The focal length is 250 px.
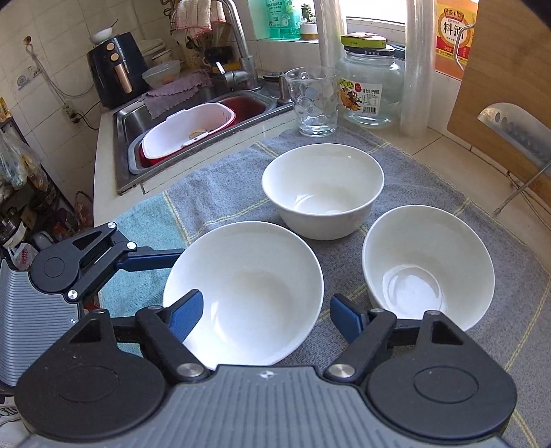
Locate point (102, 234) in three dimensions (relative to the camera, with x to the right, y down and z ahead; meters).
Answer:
(-0.126, -0.001, 0.167)

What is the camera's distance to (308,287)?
0.475 ft

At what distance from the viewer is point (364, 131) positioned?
35.1 centimetres

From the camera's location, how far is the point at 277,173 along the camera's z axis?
0.802ft

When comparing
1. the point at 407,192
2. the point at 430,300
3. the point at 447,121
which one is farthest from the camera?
the point at 447,121

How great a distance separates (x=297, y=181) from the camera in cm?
25.6

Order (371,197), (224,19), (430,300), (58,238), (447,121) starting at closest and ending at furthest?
1. (430,300)
2. (371,197)
3. (447,121)
4. (224,19)
5. (58,238)

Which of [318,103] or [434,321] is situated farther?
[318,103]

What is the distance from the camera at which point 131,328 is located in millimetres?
76

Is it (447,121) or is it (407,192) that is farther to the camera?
(447,121)

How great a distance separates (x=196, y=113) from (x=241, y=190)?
14.54 inches

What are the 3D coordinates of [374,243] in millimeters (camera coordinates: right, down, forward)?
(79, 6, 175)

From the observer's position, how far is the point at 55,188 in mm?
1374

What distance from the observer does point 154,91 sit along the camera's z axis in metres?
0.78

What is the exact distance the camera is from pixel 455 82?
0.26 m

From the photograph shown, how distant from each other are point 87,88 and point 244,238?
1.78 meters

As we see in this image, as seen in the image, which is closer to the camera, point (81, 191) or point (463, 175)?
point (463, 175)

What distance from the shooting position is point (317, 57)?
0.48 m

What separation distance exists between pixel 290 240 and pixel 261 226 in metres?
0.02

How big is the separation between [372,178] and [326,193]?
5.6cm

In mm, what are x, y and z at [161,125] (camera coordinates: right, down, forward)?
(-252, -264, 534)

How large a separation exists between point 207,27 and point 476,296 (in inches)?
26.79

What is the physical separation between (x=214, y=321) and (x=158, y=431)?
5.18 inches
